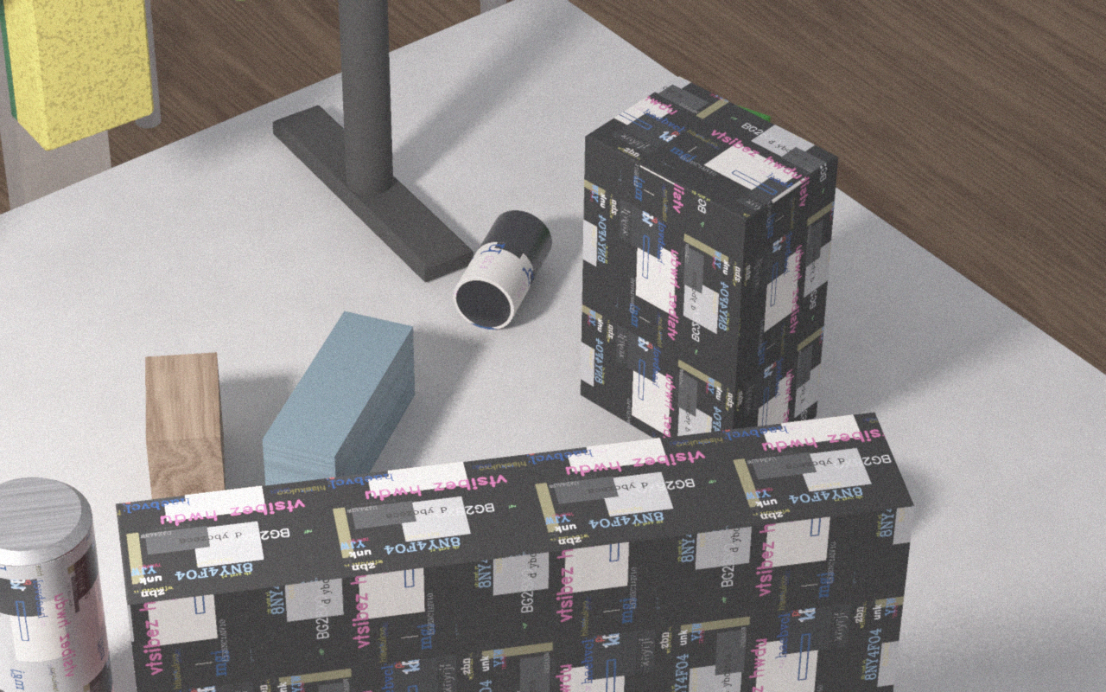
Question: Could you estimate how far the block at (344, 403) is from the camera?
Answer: 1.41 metres

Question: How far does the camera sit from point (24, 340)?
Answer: 1.52 metres

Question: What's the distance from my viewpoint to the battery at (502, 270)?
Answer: 1.51 metres

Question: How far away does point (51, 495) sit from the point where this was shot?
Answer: 1.23 metres

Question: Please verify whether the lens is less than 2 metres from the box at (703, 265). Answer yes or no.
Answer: yes

